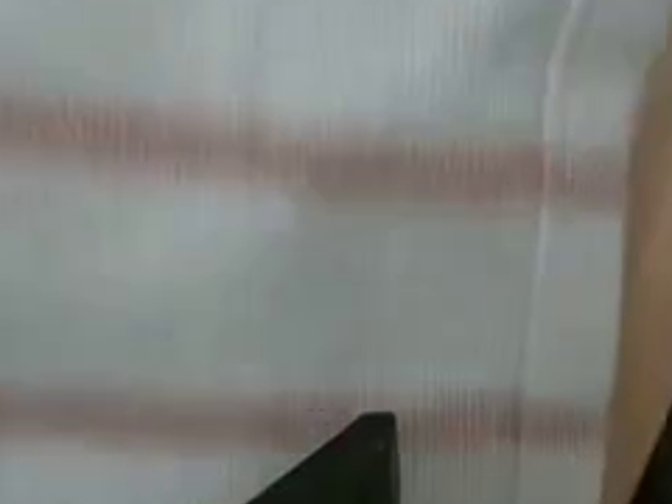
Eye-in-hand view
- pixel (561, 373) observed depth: 0.117 metres
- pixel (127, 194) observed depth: 0.110 metres
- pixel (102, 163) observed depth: 0.110 metres
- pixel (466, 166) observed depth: 0.112 metres
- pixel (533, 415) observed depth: 0.117 metres
